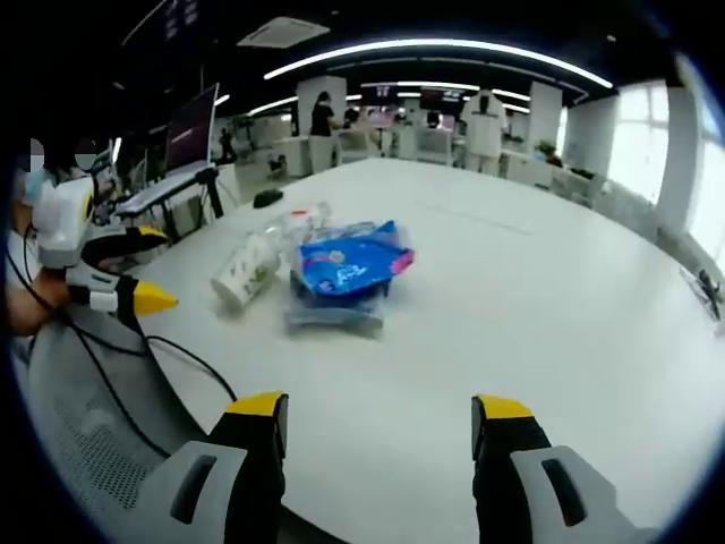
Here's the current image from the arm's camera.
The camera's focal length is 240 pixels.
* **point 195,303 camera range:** 27.8 cm.
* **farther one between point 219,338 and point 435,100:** Point 435,100.
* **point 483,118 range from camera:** 191.5 cm.
